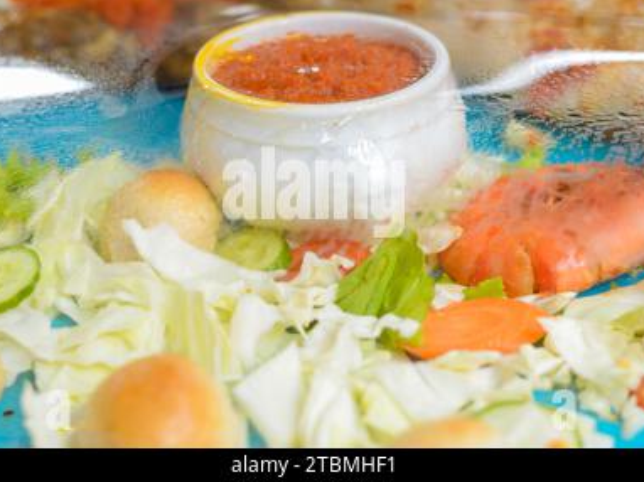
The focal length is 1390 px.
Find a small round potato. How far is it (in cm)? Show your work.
Location: (161, 209)
Edges: (101, 224), (213, 199)
Span in the image = √((213 - 101)² + (224 - 199)²) = 115 px
Physical span ≈ 3.9 cm
Distance from the camera = focal length · physical span / span in the image = 1390 · 3.9 / 115 = 47.1 cm
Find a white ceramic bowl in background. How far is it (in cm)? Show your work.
Location: (331, 127)
Edges: (186, 113), (462, 127)
Span in the image = √((462 - 186)² + (127 - 113)²) = 276 px
Physical span ≈ 9.5 cm
Distance from the camera = focal length · physical span / span in the image = 1390 · 9.5 / 276 = 47.8 cm
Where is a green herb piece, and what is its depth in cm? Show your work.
Location: (390, 282)
Edges: (339, 305), (423, 265)
Span in the image = √((423 - 339)² + (305 - 265)²) = 93 px
Physical span ≈ 3.0 cm
Distance from the camera = focal length · physical span / span in the image = 1390 · 3.0 / 93 = 44.8 cm
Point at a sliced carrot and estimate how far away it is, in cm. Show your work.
Location: (479, 327)
Edges: (407, 346), (547, 315)
Span in the image = √((547 - 407)² + (346 - 315)²) = 143 px
Physical span ≈ 4.6 cm
Distance from the camera = focal length · physical span / span in the image = 1390 · 4.6 / 143 = 44.7 cm
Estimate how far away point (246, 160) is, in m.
0.475
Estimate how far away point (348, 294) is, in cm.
45.2
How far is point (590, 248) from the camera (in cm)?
47.4
